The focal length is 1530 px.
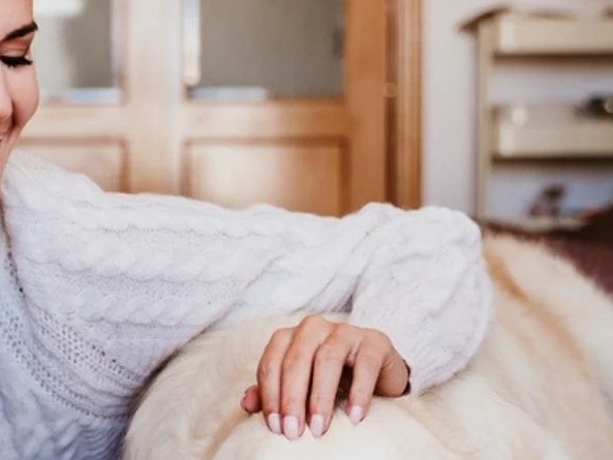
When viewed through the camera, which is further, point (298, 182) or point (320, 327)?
point (298, 182)

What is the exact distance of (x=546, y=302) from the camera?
254 cm

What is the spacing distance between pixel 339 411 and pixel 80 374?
0.40m

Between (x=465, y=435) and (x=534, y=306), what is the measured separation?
2.59ft

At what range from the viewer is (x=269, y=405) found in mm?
1432

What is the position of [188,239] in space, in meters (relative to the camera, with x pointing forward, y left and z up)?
(1.75, 0.13, -0.01)

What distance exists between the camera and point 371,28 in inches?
242

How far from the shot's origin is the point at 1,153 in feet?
4.85

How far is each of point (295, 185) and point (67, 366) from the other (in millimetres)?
4415

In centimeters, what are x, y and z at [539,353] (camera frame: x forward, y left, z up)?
(211, -30, -16)

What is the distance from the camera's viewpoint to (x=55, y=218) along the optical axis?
1.69 meters

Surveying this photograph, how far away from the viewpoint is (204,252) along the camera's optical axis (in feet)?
5.77

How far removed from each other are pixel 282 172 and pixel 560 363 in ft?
13.1

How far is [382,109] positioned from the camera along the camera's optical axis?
6156 mm

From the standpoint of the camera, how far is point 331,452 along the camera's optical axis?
1.40m

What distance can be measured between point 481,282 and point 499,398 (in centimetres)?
15

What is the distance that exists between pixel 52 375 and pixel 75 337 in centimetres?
6

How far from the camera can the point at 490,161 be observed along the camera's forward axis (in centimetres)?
604

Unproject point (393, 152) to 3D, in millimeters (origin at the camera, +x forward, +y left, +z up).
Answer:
(6179, -332, 306)
